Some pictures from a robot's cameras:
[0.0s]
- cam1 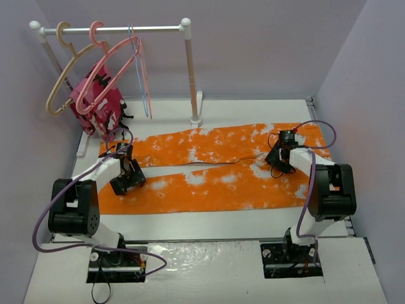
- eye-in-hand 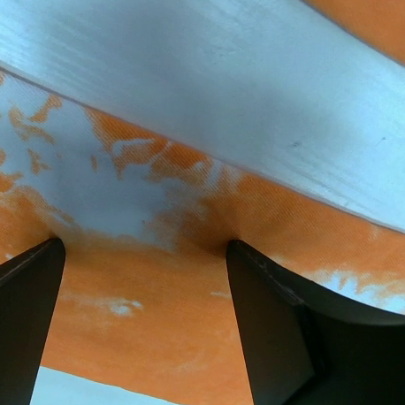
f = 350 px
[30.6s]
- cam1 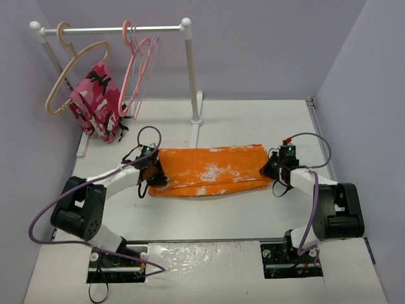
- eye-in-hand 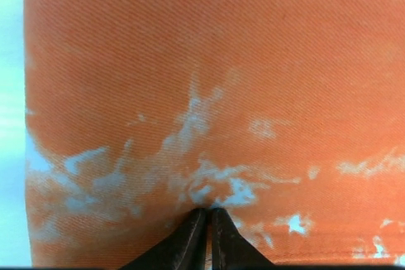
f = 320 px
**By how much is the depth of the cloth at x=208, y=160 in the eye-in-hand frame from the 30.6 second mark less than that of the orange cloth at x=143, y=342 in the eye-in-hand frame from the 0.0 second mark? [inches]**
2.4

